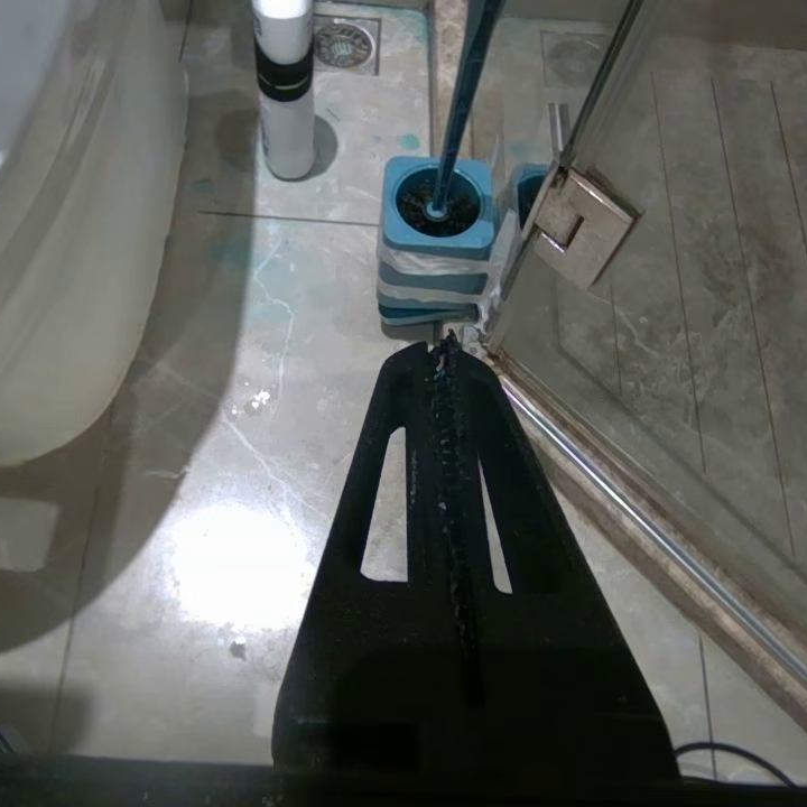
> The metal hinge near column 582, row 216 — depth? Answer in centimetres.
50 centimetres
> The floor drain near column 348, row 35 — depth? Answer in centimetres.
97 centimetres
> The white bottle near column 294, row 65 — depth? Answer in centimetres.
72 centimetres
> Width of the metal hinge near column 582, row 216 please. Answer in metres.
0.07 metres
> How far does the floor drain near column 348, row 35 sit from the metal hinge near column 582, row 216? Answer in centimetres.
62 centimetres
